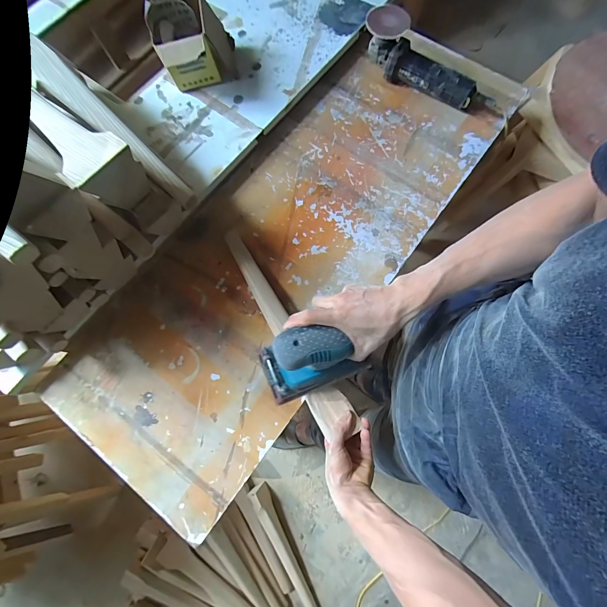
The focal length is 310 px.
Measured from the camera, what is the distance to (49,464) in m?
1.297

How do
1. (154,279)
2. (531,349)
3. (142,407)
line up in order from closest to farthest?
(531,349)
(142,407)
(154,279)

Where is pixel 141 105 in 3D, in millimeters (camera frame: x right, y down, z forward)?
(-388, -475, 742)

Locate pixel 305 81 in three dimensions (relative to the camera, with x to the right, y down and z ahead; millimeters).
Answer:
(5, -530, 739)

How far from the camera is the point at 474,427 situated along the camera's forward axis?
0.291m

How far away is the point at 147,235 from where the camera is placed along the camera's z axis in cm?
61.2

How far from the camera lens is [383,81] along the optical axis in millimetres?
767

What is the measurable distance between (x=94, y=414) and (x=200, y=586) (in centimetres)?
90.1

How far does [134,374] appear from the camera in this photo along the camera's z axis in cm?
61.1

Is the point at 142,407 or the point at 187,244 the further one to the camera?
the point at 187,244

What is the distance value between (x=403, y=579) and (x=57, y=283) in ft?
2.114

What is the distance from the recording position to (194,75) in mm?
713

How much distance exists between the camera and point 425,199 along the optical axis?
0.695 meters

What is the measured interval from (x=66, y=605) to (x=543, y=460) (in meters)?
1.801

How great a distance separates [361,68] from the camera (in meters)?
0.800

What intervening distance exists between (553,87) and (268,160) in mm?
806

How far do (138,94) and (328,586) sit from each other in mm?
1673

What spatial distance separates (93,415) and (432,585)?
606mm

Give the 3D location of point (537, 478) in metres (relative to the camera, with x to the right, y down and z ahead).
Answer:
(0.149, 0.111, 0.197)

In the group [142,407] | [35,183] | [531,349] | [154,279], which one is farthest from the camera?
[154,279]

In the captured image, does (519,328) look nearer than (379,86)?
Yes

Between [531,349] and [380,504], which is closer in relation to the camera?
[531,349]

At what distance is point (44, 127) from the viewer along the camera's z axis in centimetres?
50.9
